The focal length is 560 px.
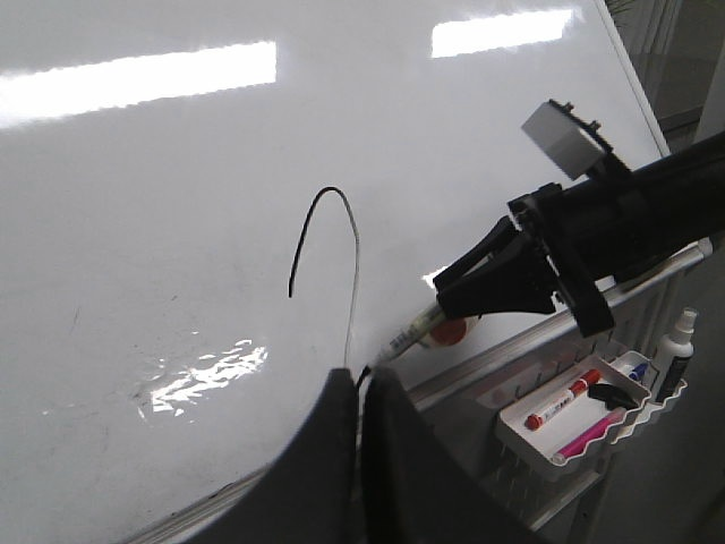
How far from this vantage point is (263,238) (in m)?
0.40

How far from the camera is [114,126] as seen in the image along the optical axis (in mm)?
365

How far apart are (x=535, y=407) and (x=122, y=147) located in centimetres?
50.8

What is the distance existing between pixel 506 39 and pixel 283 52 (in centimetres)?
28.2

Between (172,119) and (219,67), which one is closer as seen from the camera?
(172,119)

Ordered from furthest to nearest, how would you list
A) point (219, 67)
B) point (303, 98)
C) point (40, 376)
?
point (303, 98), point (219, 67), point (40, 376)

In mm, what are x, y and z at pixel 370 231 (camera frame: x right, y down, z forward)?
(6, -14, 453)

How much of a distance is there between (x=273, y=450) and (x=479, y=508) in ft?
1.05

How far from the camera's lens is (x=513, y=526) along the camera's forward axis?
0.212 ft

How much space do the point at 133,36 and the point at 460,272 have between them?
11.00 inches

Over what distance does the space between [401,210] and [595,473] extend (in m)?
0.65

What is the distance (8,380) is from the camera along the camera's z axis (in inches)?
11.83

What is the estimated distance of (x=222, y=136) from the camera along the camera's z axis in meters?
0.40

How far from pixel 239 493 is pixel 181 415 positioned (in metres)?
0.06

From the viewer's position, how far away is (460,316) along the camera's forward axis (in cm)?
39.0

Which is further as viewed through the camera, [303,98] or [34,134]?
[303,98]

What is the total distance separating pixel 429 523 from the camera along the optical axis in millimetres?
64

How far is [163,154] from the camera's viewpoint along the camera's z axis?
37.8 cm

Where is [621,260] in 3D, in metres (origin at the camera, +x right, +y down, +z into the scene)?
(0.165, 0.007, 0.360)

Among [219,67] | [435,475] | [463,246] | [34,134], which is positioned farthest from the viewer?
[463,246]

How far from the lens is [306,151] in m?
0.44

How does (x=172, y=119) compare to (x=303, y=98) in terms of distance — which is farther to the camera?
(x=303, y=98)

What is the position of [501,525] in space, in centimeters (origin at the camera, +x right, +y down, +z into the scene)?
(1.6, 3.1, 6.4)
